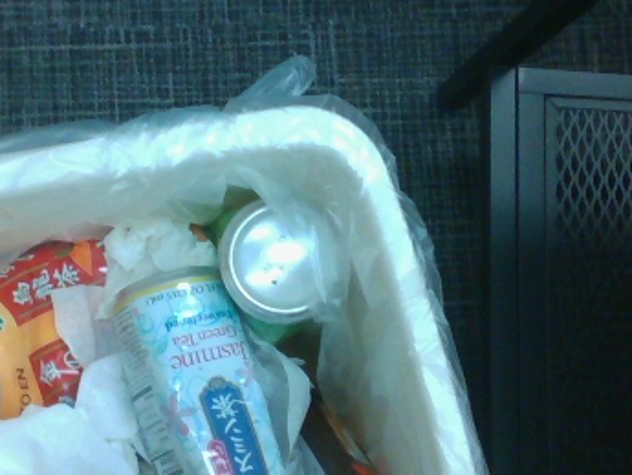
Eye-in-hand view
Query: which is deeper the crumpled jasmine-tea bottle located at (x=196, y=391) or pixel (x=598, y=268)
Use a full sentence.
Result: Of the crumpled jasmine-tea bottle located at (x=196, y=391) and pixel (x=598, y=268), the more distant from the viewpoint is pixel (x=598, y=268).
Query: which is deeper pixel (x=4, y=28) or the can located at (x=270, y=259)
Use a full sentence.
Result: Of pixel (x=4, y=28) and the can located at (x=270, y=259), the more distant from the viewpoint is pixel (x=4, y=28).
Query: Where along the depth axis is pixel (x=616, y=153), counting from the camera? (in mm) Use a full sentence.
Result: Measured from the camera, pixel (x=616, y=153) is 814 millimeters away.
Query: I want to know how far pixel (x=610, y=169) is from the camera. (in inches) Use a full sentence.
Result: The distance between the lens and pixel (x=610, y=169) is 31.9 inches.
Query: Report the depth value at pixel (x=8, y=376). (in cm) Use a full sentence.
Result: Pixel (x=8, y=376) has a depth from the camera of 54.0 centimeters.
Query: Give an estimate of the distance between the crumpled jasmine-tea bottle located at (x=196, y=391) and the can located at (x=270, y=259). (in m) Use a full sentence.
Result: The straight-line distance between the crumpled jasmine-tea bottle located at (x=196, y=391) and the can located at (x=270, y=259) is 0.072 meters.
